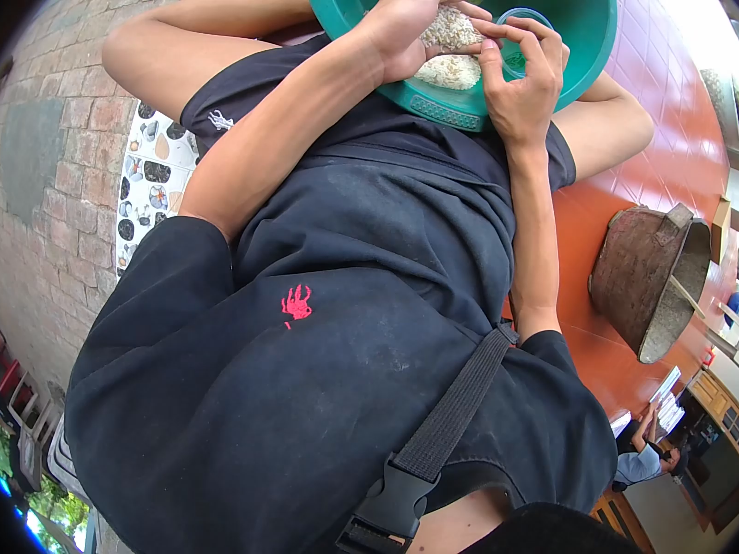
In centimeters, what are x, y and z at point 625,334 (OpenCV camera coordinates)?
(53.8, 12.4, 40.6)

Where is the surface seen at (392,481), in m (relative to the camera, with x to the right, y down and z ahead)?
(0.009, 0.095, 0.107)

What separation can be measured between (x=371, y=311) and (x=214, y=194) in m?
0.177

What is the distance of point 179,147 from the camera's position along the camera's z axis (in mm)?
447

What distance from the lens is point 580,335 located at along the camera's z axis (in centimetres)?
60.4

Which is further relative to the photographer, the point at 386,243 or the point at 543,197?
the point at 543,197

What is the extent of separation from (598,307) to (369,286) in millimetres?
637

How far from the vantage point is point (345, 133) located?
0.235m

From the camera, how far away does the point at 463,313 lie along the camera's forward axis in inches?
9.62

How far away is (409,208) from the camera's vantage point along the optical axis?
0.727 ft

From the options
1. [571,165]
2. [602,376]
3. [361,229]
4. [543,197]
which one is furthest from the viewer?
[602,376]

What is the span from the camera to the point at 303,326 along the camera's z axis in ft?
0.528

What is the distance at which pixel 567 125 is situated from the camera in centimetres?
25.8

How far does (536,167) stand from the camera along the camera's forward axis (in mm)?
232

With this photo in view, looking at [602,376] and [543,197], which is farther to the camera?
[602,376]

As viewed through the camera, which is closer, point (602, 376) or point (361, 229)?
point (361, 229)

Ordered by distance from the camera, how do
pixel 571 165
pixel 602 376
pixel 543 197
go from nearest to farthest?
1. pixel 543 197
2. pixel 571 165
3. pixel 602 376

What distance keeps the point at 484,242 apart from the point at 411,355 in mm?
121

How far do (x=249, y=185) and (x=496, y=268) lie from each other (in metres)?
0.237

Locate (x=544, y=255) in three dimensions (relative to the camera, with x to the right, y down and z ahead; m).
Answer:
(0.205, -0.025, 0.288)

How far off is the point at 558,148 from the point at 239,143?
1.157ft

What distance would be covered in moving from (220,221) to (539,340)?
366mm

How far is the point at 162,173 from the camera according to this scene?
46.5 cm
